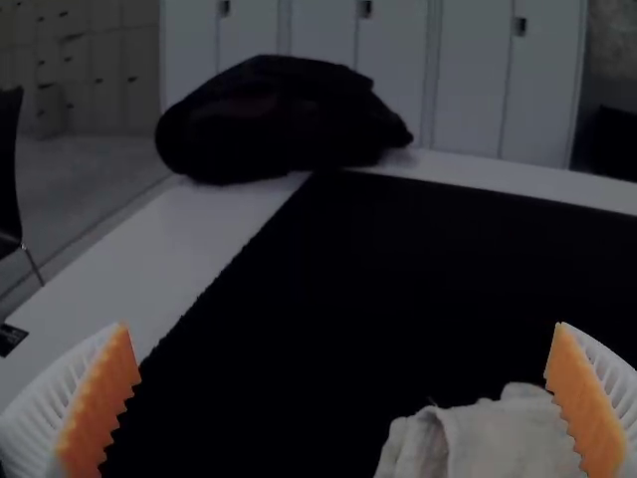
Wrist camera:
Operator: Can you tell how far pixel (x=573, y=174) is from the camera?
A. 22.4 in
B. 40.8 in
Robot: B
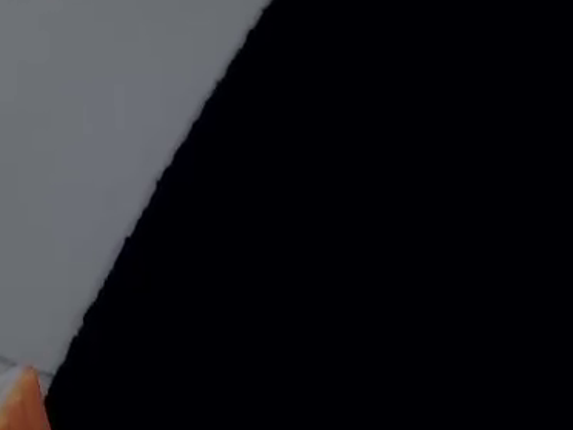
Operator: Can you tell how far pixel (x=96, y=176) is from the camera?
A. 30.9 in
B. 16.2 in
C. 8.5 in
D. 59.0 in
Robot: B
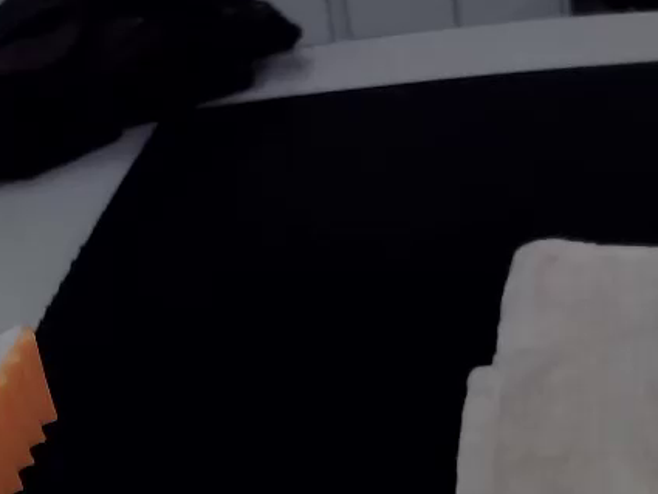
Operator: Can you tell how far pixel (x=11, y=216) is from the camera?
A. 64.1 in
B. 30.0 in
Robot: B
